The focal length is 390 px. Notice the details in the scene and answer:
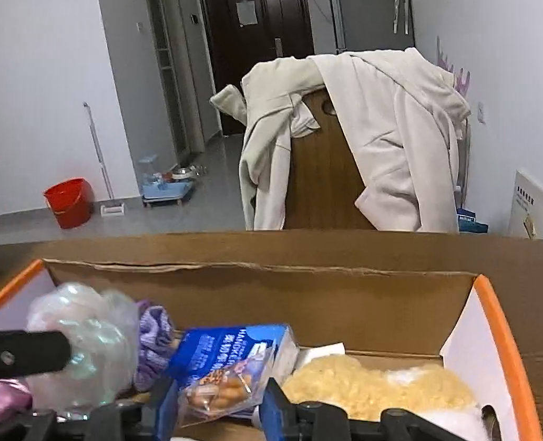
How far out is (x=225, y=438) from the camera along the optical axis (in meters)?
0.182

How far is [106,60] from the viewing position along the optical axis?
2.275m

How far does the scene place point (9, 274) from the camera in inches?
16.54

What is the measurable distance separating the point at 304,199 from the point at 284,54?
3.722 metres

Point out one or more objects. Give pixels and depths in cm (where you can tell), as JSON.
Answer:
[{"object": "yellow plush", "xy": [375, 388], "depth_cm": 15.9}, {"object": "blue tissue pack", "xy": [232, 342], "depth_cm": 22.0}, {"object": "small clear snack packet", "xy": [216, 385]}]

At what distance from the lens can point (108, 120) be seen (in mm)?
2457

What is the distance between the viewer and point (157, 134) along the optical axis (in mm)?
3008

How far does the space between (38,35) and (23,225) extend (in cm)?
151.8

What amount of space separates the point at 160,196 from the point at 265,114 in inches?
74.76

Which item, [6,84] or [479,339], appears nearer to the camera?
[479,339]

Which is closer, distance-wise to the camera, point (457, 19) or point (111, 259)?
point (111, 259)

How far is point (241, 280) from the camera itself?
25.0 centimetres

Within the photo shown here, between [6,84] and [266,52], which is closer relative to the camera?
[6,84]

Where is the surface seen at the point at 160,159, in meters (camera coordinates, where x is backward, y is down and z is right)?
(-3.051, -0.513, -0.878)

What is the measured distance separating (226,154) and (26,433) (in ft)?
12.573

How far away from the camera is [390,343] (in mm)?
244

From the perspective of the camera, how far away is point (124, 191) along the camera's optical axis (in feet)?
8.771

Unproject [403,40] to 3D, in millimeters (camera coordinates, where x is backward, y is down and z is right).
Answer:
(-2451, -1302, 953)
